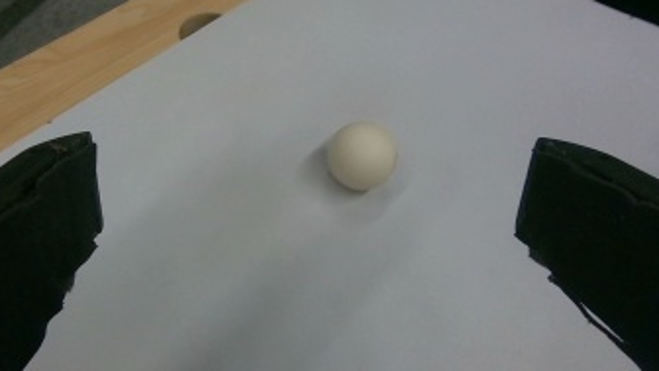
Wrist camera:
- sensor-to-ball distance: 24 centimetres
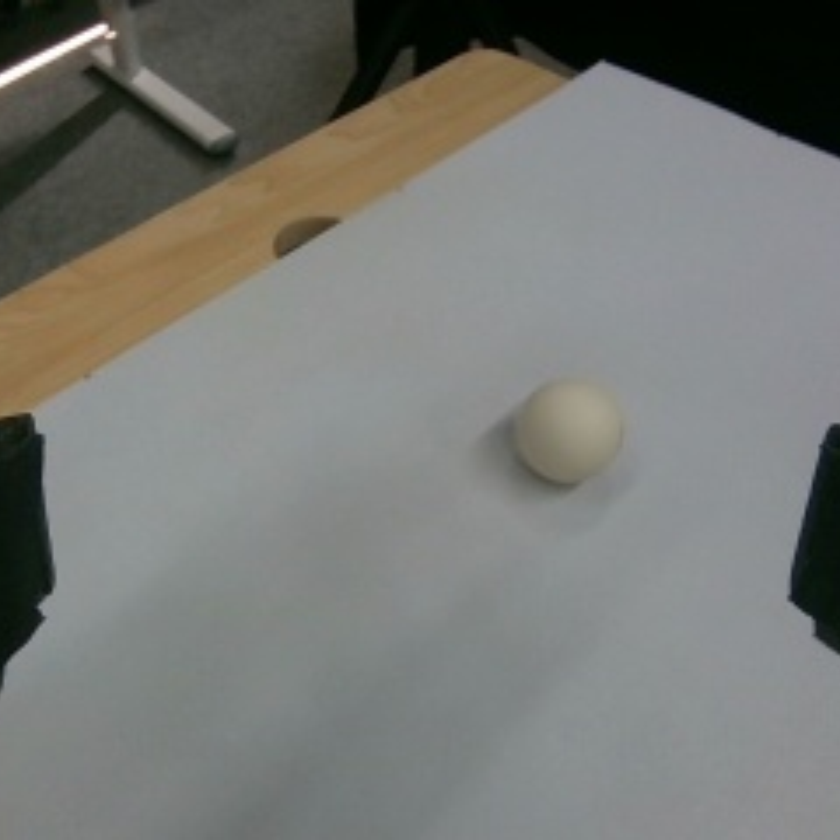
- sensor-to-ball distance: 28 centimetres
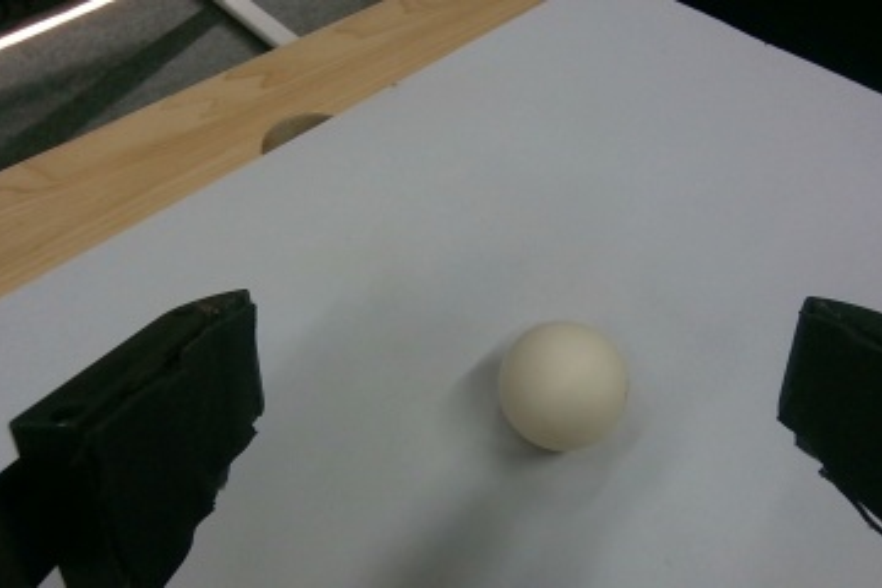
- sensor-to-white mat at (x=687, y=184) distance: 25 centimetres
